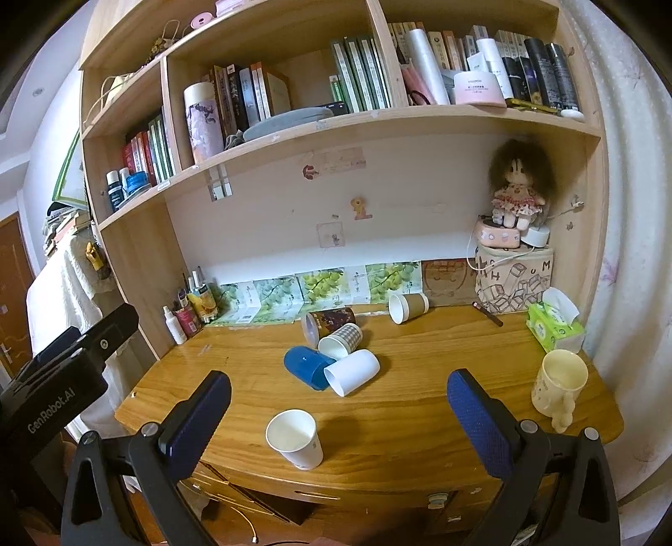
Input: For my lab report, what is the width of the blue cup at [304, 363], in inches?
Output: 2.6 in.
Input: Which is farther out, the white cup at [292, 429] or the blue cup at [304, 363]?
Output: The blue cup.
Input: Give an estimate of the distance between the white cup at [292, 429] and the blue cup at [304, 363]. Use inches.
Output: 6.1 in.
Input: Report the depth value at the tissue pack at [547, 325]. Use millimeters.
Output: 402 mm.
